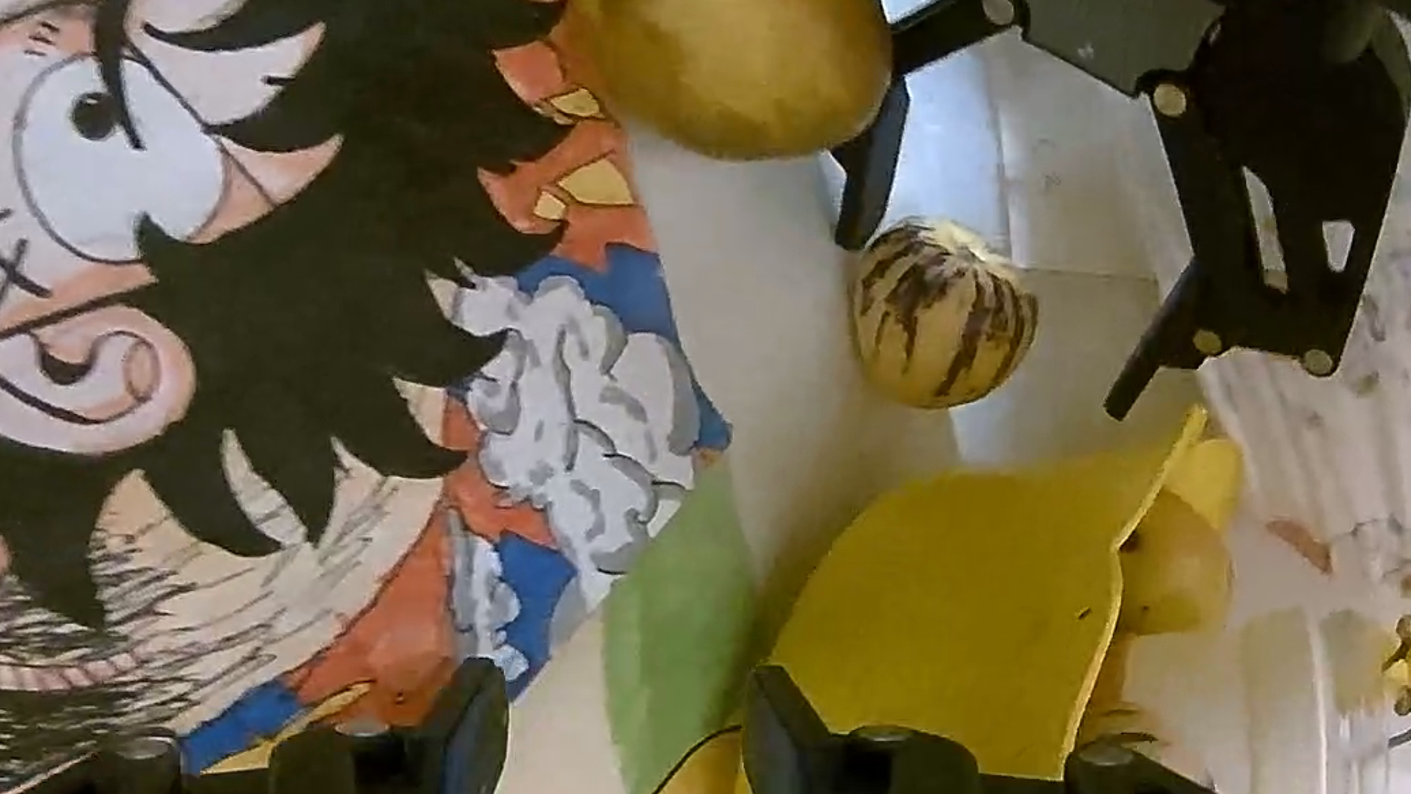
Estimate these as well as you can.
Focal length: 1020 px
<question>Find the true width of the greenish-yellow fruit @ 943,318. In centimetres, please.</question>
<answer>5</answer>
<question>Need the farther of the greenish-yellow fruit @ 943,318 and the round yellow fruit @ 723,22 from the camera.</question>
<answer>greenish-yellow fruit</answer>
